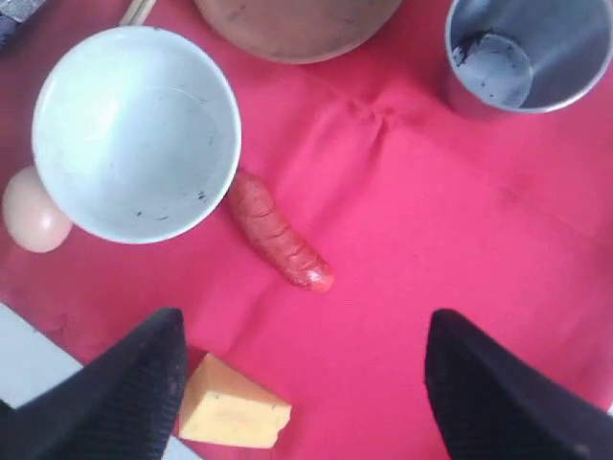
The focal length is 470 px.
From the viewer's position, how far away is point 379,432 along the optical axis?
0.31 m

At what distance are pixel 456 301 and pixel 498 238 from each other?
48mm

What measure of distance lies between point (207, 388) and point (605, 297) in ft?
0.82

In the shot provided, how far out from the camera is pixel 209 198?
28.7cm

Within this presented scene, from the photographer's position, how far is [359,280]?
1.031 feet

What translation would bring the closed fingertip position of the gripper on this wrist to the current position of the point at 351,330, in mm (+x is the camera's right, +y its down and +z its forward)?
(30, 46, 195)

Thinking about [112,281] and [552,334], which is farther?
[112,281]

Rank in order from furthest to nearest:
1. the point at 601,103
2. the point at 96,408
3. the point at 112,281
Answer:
the point at 112,281 > the point at 601,103 > the point at 96,408

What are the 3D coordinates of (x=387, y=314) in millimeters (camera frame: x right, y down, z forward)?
(55, 69, 312)

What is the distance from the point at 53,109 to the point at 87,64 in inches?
1.35

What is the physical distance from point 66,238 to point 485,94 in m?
0.30

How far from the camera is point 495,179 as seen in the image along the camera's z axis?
0.989ft

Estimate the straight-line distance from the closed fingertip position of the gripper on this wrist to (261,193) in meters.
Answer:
0.19

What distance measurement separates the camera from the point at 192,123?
0.32m

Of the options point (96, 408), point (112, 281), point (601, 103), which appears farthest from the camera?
point (112, 281)

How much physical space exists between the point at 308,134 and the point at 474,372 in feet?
0.80

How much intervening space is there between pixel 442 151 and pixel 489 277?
8.6 cm

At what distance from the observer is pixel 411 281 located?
0.31 meters

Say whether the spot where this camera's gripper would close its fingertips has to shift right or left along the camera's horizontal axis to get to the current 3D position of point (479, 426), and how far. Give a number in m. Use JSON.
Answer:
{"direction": "right", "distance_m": 0.031}

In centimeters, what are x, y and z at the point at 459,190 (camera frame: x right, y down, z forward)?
(10.0, -1.3, 30.5)

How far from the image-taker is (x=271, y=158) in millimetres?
321

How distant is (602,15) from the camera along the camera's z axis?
0.23 m

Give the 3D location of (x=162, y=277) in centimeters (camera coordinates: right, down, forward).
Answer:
(-9.9, 4.7, 33.1)

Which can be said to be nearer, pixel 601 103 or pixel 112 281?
pixel 601 103

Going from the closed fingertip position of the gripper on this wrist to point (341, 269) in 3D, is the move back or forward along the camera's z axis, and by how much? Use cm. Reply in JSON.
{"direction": "forward", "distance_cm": 19.5}

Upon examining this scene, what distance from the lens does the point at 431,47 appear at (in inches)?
12.02
